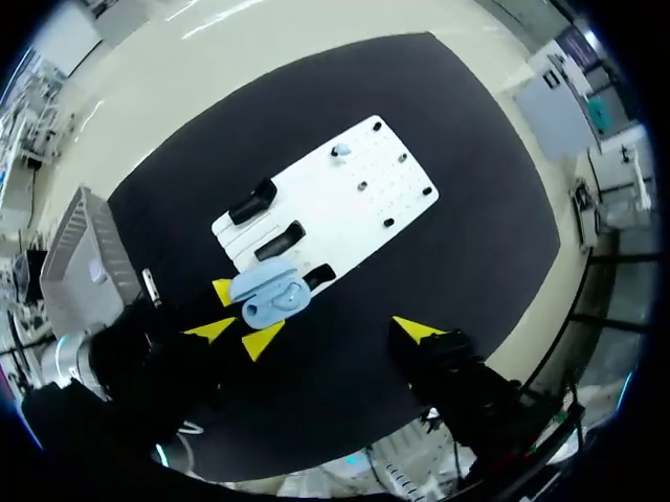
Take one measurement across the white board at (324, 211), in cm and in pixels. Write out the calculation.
True size ≈ 15.8 cm
Edges: (291, 167), (362, 261)
Apparent size = √((362 − 291)² + (261 − 167)²) = 118 px
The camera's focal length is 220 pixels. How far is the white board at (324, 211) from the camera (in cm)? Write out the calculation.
Depth = focal length × true size ÷ apparent size = 220 × 15.8 ÷ 118 = 29.5 cm
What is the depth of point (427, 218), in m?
0.297
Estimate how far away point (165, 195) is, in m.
0.274
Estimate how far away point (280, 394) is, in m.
0.269
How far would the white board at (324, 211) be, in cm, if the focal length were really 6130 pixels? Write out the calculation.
Depth = focal length × true size ÷ apparent size = 6130 × 15.8 ÷ 118 = 820.8 cm
